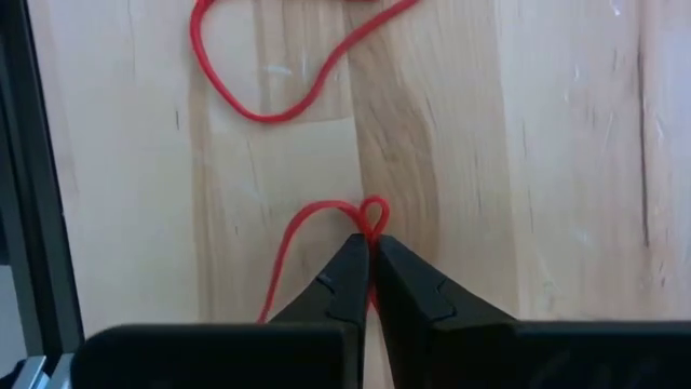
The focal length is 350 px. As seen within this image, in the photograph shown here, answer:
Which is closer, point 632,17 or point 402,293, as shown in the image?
point 402,293

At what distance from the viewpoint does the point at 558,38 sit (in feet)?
0.322

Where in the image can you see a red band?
(283, 252)

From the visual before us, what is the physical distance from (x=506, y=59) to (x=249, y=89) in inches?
2.94

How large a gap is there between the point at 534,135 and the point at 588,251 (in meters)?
0.037

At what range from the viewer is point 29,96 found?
108 mm

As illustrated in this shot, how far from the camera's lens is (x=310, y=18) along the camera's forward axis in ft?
0.334

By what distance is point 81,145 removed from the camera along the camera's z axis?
0.109 m

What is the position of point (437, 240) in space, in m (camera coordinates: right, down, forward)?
(0.028, 0.014, 0.104)

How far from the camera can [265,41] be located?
103mm

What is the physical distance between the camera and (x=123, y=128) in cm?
10.8

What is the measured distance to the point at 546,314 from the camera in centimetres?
10.3

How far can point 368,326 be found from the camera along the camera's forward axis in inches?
4.28

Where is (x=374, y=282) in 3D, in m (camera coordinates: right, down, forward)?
(0.008, 0.025, 0.098)

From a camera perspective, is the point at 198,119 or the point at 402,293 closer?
the point at 402,293

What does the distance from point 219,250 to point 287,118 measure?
4.5cm
